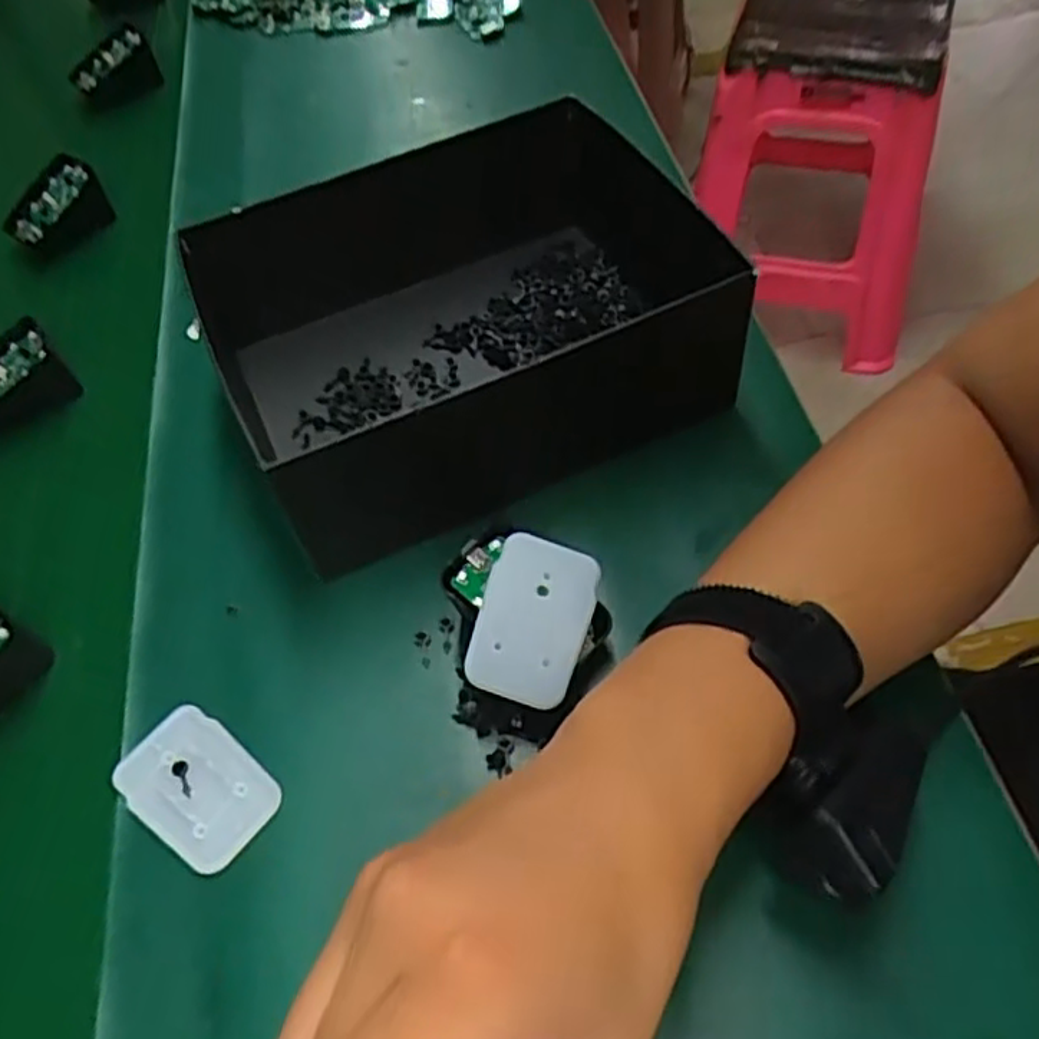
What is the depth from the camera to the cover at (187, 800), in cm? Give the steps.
Edge pixels: (145, 737), (249, 843)
Real size across the line of sight ≈ 6.1 cm
Size in the image = sqrt((249 - 145)^2 + (843 - 737)^2) = 148 px
Focal length ≈ 860 px
Distance = focal length * real size / size in the image = 860 * 6.1 / 148 = 35.4 cm
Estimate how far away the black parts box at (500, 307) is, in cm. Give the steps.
Edge pixels: (239, 424), (712, 220)
Real size across the line of sight ≈ 26.3 cm
Size in the image = sqrt((712 - 239)^2 + (424 - 220)^2) = 515 px
Distance = focal length * real size / size in the image = 860 * 26.3 / 515 = 43.9 cm
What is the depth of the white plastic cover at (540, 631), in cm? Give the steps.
Edge pixels: (559, 545), (505, 699)
Real size across the line of sight ≈ 6.7 cm
Size in the image = sqrt((559 - 505)^2 + (699 - 545)^2) = 163 px
Distance = focal length * real size / size in the image = 860 * 6.7 / 163 = 35.3 cm
